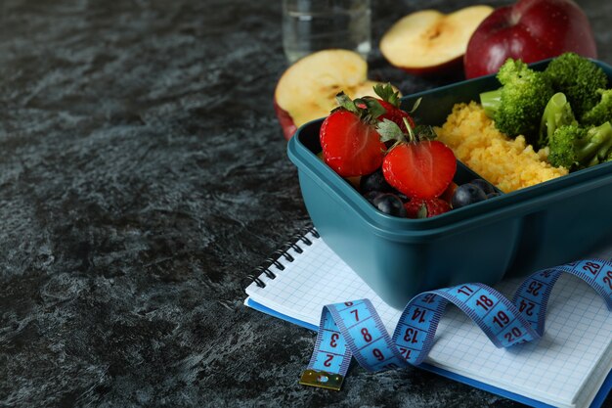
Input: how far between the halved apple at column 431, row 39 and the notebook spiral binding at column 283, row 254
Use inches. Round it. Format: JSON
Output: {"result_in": 11}
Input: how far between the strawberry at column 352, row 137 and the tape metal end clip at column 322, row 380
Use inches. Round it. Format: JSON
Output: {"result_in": 5}
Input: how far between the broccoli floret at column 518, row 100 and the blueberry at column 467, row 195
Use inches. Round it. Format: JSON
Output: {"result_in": 4}
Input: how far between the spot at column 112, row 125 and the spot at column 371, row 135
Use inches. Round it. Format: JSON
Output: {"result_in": 10}
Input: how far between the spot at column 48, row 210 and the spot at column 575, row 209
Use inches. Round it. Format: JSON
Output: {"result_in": 11}
